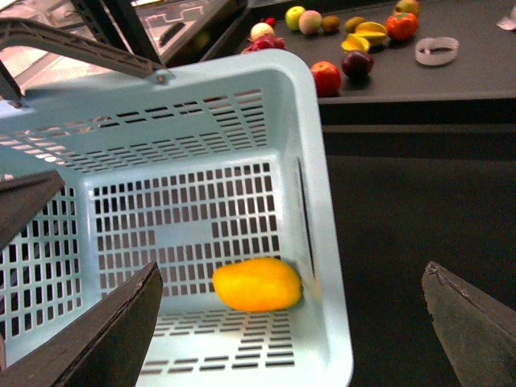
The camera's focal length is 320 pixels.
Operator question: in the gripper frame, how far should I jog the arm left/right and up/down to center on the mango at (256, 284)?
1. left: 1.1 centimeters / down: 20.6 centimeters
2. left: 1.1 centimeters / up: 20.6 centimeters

1.

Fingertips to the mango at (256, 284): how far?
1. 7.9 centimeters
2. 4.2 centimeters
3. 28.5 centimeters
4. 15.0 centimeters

3.

